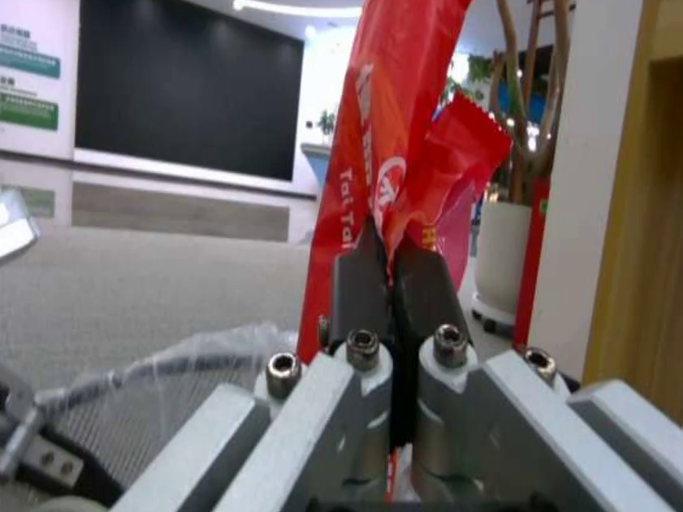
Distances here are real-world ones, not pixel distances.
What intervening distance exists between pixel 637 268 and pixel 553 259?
768 mm

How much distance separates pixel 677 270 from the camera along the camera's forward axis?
730 millimetres

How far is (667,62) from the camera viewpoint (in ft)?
2.016

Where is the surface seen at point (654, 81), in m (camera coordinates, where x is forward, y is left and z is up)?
(0.607, -0.499, 0.208)

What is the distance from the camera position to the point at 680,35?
0.574 metres

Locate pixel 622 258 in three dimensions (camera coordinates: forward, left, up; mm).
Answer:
(642, -468, -2)

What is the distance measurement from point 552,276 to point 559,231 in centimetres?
12.4

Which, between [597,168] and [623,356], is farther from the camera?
[597,168]

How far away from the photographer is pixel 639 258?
2.149 ft

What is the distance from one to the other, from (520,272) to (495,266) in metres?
0.114

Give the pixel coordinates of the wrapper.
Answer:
(384, 122)

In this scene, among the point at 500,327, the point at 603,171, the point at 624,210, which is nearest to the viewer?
the point at 624,210

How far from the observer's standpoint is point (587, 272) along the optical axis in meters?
1.278

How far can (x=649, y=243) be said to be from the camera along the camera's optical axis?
2.178 feet

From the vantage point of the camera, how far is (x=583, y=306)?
4.212 ft

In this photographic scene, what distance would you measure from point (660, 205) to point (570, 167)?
0.730 m

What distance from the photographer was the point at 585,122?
1.288 meters

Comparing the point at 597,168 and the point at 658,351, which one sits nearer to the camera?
the point at 658,351
